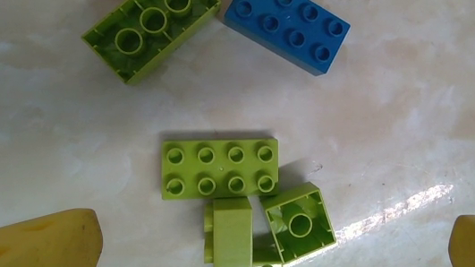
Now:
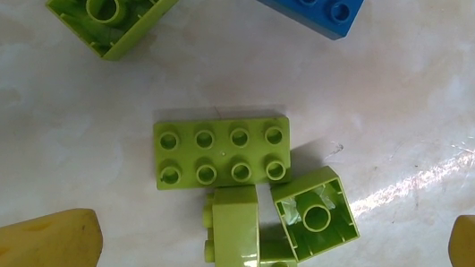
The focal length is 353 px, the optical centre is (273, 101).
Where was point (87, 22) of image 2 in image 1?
[112, 53]
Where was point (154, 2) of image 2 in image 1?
[171, 39]
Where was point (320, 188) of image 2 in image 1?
[303, 199]
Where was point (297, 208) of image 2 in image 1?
[283, 218]
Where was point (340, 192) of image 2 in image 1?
[320, 202]
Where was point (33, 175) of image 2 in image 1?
[48, 185]
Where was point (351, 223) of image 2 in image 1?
[329, 230]
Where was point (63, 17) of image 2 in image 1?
[95, 48]
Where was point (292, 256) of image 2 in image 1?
[279, 259]
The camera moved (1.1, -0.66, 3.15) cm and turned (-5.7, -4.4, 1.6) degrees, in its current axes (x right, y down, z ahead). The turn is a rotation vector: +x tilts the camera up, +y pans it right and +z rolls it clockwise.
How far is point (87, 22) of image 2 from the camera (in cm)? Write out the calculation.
Same point in image 1: (112, 53)
Lens distortion: small
With the camera's turn undone = (112, 53) rotated by (5.7, 4.4, -1.6) degrees = (139, 23)
Disparity in x = 139 - 87 = 52 px
Pixels from centre = 139 - 273 = -134 px
Depth = (focal length * move right - pixels from centre * move ahead) / disparity = (353 * 1.1 - (-134) * 3.15) / 52 = (388.3 - (-422.1)) / 52 = 810.4 / 52 = 15.6 cm
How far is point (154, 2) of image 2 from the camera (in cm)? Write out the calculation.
Same point in image 1: (171, 39)
Lens distortion: small
With the camera's turn undone = (171, 39) rotated by (5.7, 4.4, -1.6) degrees = (196, 6)
Disparity in x = 196 - 154 = 42 px
Pixels from centre = 196 - 273 = -77 px
Depth = (focal length * move right - pixels from centre * move ahead) / disparity = (353 * 1.1 - (-77) * 3.15) / 42 = (388.3 - (-242.55)) / 42 = 630.85 / 42 = 15.0 cm
